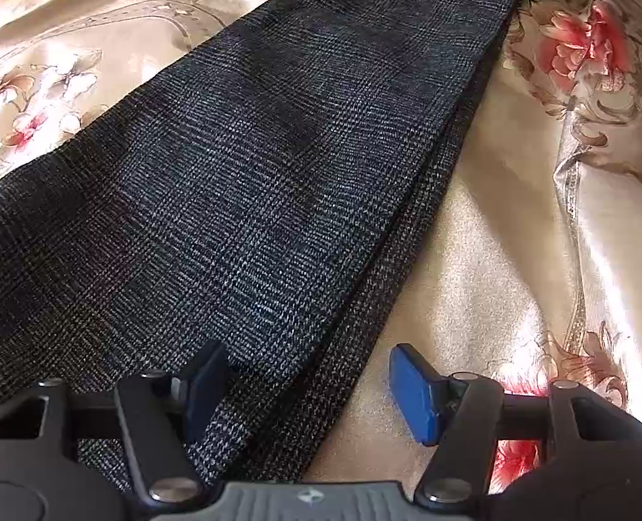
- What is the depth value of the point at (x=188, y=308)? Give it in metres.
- about 0.168 m
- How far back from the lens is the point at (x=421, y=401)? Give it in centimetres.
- about 10.9 cm
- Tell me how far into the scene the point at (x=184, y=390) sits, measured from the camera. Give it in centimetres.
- about 10.2 cm
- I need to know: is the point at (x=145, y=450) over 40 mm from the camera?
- yep
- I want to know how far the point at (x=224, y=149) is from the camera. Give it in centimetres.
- about 20.0 cm
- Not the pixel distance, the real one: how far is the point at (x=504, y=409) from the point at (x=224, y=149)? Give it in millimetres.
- about 158 mm
